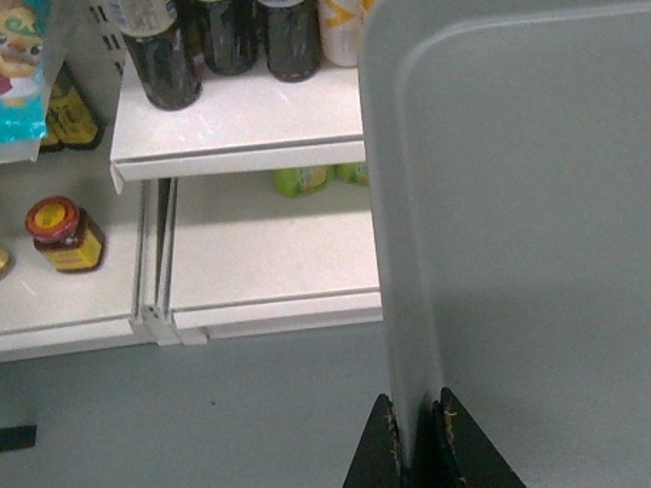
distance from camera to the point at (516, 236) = 118 mm
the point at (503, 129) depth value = 133 mm
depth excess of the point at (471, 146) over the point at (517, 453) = 36 mm
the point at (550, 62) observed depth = 141 mm
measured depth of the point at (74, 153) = 1033 mm
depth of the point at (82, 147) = 1035 mm
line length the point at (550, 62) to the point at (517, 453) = 96 mm
